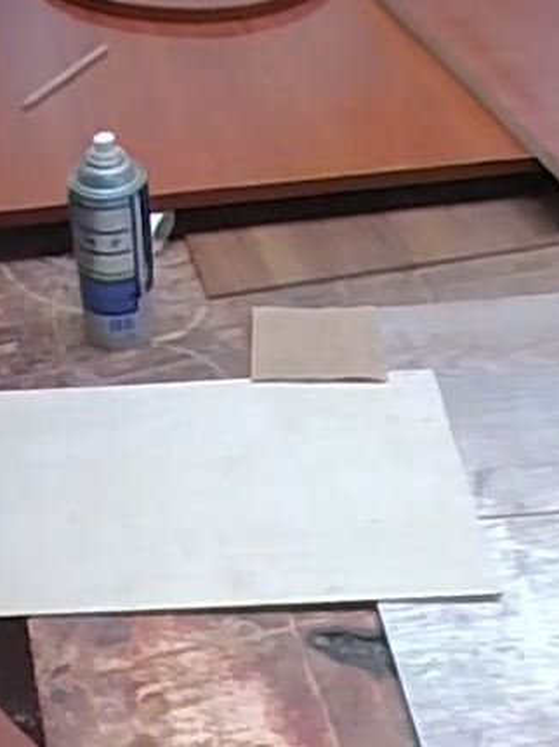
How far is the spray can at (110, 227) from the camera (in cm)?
83.6
